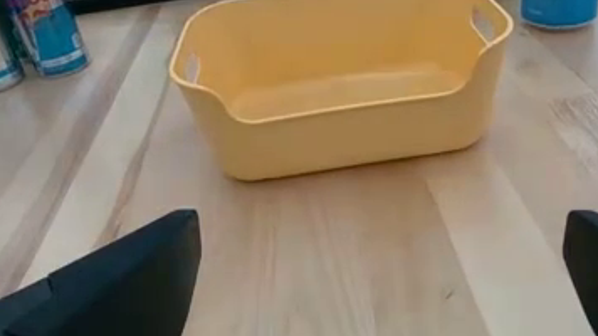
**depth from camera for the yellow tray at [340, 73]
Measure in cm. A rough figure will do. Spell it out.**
Forty-three centimetres.

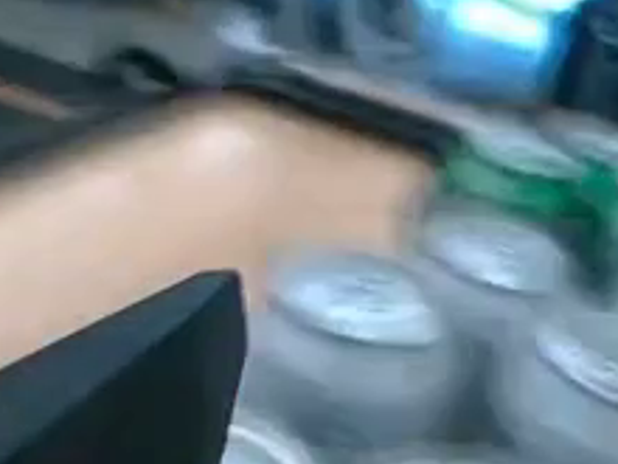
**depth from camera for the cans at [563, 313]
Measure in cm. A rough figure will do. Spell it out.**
Twenty-nine centimetres.

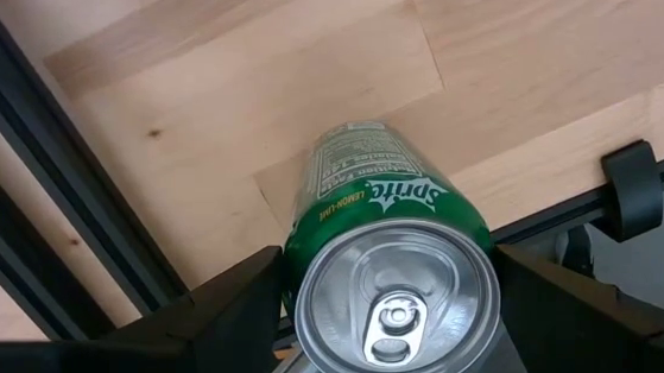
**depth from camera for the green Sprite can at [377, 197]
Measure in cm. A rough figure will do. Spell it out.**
Nine centimetres.

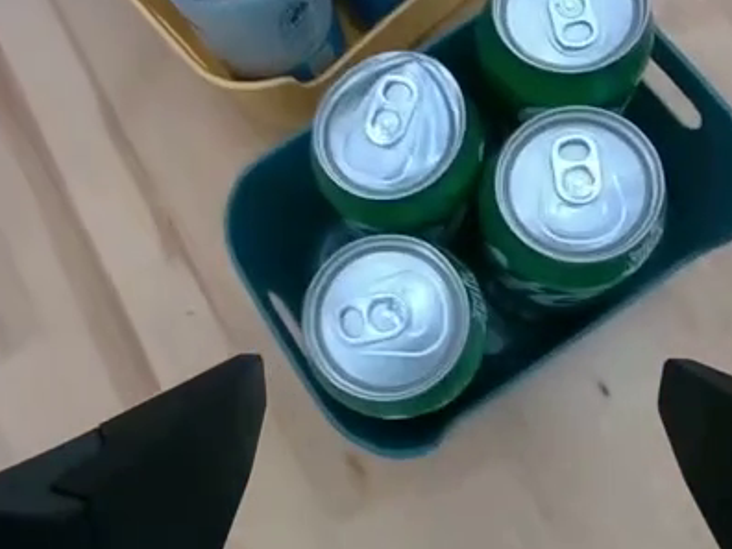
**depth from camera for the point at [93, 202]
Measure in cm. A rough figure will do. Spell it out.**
Thirty-seven centimetres.

